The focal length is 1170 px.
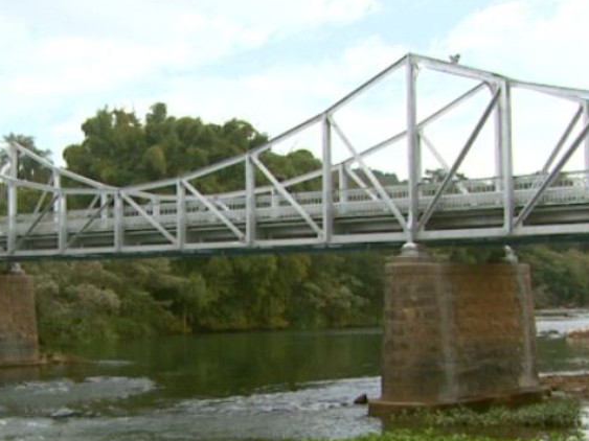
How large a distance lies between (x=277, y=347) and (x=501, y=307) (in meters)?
36.4

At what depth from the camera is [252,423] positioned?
35.5 meters

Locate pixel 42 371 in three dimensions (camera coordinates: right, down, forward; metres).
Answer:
(-12.57, 7.57, 57.62)

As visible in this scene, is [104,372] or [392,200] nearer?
[392,200]

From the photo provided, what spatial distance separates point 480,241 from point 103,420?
1405 cm

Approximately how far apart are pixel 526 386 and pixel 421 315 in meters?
5.34

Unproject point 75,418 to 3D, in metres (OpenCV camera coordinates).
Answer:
(-7.14, 6.50, 37.88)

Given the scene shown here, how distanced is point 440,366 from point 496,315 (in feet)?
12.6

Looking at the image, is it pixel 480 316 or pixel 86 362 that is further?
pixel 86 362

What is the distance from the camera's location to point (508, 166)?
38458mm

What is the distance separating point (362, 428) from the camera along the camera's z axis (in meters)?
33.2

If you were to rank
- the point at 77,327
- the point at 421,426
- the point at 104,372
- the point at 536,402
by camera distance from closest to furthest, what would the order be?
the point at 421,426 < the point at 536,402 < the point at 104,372 < the point at 77,327

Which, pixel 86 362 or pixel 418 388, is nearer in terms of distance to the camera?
pixel 418 388

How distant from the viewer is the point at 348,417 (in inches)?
1439

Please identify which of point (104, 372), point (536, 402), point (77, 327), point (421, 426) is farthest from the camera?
point (77, 327)

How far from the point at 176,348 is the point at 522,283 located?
3746 cm

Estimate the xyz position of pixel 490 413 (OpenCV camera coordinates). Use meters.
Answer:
(5.65, 5.61, 34.89)

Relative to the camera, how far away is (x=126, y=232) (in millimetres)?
56210

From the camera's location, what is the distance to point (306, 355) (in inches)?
2637

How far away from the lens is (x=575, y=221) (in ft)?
127

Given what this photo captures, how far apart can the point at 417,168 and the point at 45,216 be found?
2512 centimetres

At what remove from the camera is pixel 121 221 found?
5423cm

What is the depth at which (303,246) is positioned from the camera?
44.3 m
